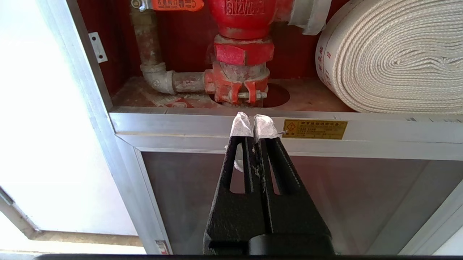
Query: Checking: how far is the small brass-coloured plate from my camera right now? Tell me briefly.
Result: Close to 35.3 centimeters.
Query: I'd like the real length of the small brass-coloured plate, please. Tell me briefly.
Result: 9.2 centimeters.
